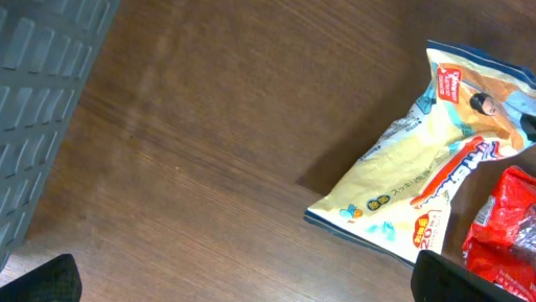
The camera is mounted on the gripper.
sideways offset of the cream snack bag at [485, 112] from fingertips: right: 6.6 inches
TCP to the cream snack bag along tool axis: 6.1 inches
